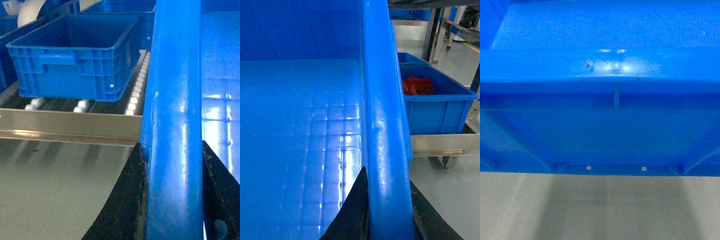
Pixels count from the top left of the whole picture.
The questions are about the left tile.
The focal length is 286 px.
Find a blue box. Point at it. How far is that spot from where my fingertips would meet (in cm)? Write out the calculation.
Where the fingertips would meet: at (169, 155), depth ≈ 10.0 cm
Blue box: at (74, 60), depth ≈ 73.0 cm
Ahead = object depth - fingertip depth = 73.0 - 10.0 = 63.0 cm
Right of the fingertips ≈ -18.6 cm
Down from the fingertips ≈ -10.2 cm
Total distance = √(ahead² + right² + down²) = √(63.0² + (-18.6)² + (-10.2)²) = 66.5 cm
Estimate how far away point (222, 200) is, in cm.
7.0
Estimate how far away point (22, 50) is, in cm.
74.5
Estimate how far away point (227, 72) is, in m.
0.276
